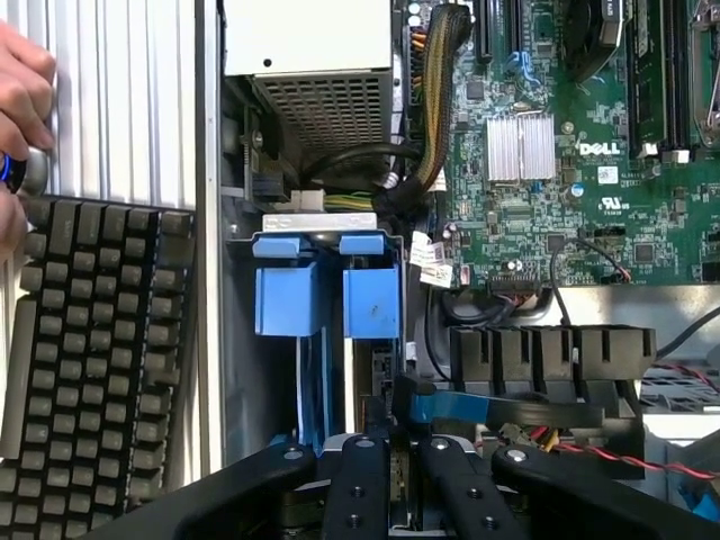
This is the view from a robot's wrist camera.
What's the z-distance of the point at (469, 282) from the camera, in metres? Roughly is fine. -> 0.30 metres, roughly.
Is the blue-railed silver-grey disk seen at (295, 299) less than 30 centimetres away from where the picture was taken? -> Yes.
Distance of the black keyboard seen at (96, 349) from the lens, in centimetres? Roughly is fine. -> Roughly 31 centimetres from the viewpoint.
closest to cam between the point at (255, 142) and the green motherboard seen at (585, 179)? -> Looks like the point at (255, 142).
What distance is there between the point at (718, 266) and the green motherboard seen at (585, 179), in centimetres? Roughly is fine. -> Around 10 centimetres.
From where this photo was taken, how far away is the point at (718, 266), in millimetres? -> About 292 millimetres from the camera.
